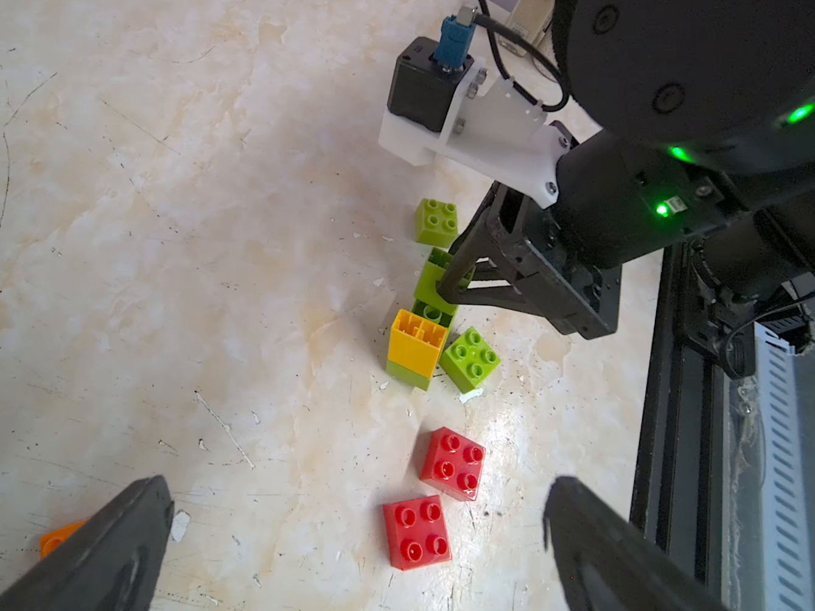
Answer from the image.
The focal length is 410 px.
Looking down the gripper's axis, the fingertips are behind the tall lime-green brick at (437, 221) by 10 in.
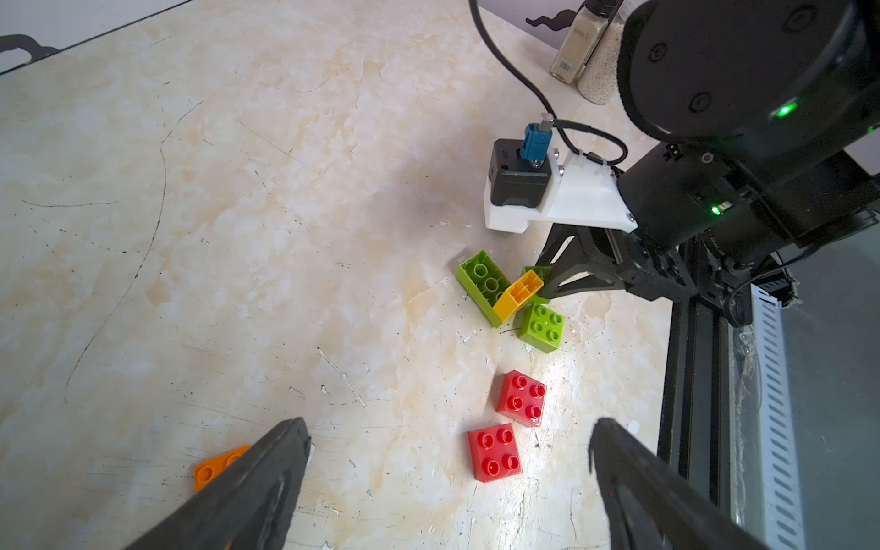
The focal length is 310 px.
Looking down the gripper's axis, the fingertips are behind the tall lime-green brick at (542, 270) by 7 in.
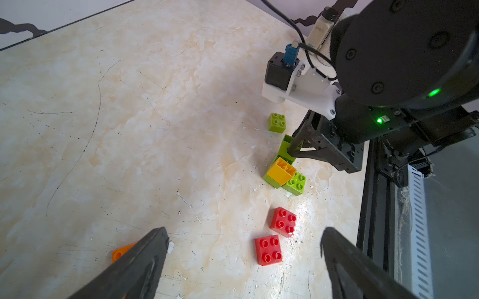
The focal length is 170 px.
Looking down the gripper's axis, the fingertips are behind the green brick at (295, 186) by 6 in.
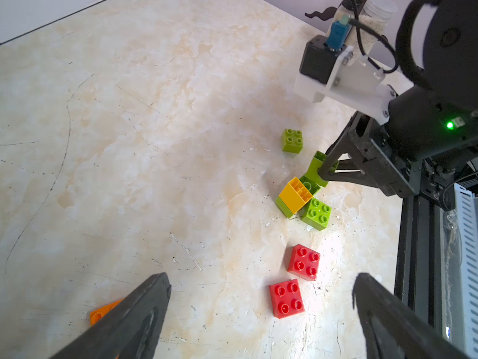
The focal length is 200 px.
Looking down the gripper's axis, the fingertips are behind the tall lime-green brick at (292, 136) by 10 in.
